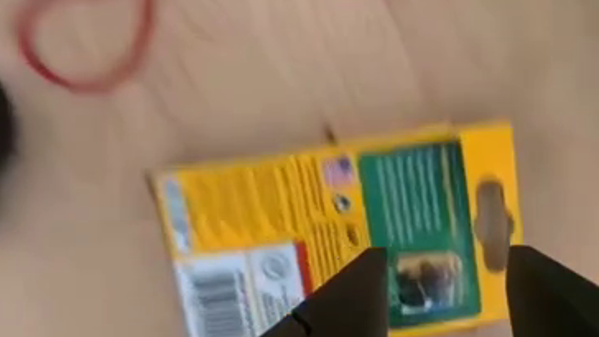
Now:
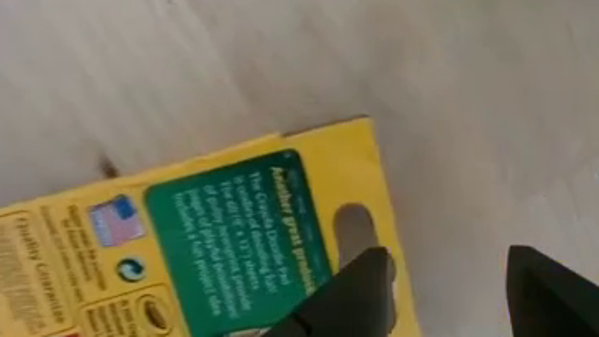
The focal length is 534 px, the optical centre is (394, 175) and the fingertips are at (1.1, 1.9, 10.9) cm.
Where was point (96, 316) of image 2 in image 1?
[317, 231]
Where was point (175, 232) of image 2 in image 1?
[373, 184]
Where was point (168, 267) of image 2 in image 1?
[365, 205]
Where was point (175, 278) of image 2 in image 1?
[368, 213]
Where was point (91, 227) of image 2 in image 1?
[322, 174]
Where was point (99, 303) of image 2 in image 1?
[320, 223]
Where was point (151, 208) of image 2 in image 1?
[360, 166]
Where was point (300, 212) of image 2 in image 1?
[455, 181]
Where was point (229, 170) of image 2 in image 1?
[413, 147]
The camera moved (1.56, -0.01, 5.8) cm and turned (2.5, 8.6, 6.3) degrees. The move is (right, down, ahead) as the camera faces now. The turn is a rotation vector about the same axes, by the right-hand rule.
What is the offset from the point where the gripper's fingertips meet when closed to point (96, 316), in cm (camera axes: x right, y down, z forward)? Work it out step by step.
In image 1: (317, 231)
Lens distortion: small
With the camera's turn undone = (317, 231) rotated by (-2.5, -8.6, -6.3) degrees = (240, 270)
Parallax in x = 240 - 96 = 144 px
Pixels from centre = 240 - 394 = -154 px
Depth = (focal length * move right - pixels from centre * move ahead) / parallax = (534 * 1.56 - (-154) * 5.8) / 144 = (833.04 - (-893.2)) / 144 = 1726.24 / 144 = 12.0 cm
Right of the camera = (x - centre x) * depth / focal length = (96 - 394) * 12.0 / 534 = -6.7 cm
Down from the camera = (y - centre y) * depth / focal length = (316 - 175) * 12.0 / 534 = 3.2 cm
Offset = (right, down, depth) - fingertips = (-6.7, 3.2, 12.0) - (1.1, 1.9, 10.9) = (-7.8, 1.3, 1.1) cm
Is that point where the fingertips would close? no
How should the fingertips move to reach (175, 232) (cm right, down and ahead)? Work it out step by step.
In image 1: (373, 184)
Lens distortion: small
With the camera's turn undone = (373, 184) rotated by (-2.5, -8.6, -6.3) degrees = (294, 214)
Parallax in x = 294 - 175 = 119 px
Pixels from centre = 294 - 394 = -100 px
Depth = (focal length * move right - pixels from centre * move ahead) / parallax = (534 * 1.56 - (-100) * 5.8) / 119 = (833.04 - (-580)) / 119 = 1413.04 / 119 = 11.9 cm
Right of the camera = (x - centre x) * depth / focal length = (175 - 394) * 11.9 / 534 = -4.9 cm
Down from the camera = (y - centre y) * depth / focal length = (232 - 175) * 11.9 / 534 = 1.3 cm
Offset = (right, down, depth) - fingertips = (-4.9, 1.3, 11.9) - (1.1, 1.9, 10.9) = (-6.0, -0.6, 1.0) cm
Is that point where the fingertips would close? no
